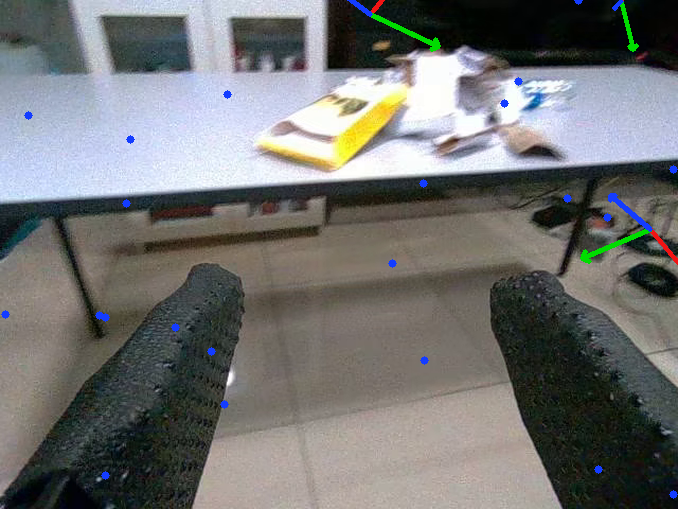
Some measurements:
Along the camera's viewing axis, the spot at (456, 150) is 55 centimeters out.
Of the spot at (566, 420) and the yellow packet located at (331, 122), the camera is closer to the spot at (566, 420).
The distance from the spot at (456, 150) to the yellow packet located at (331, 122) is 17 centimeters.
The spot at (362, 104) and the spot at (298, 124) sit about 9 centimeters from each other.
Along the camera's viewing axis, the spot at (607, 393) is 6 centimeters out.
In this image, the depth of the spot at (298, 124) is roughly 51 centimeters.
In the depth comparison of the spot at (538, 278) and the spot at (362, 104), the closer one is the spot at (538, 278).
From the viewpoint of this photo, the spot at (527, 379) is 9 centimeters away.
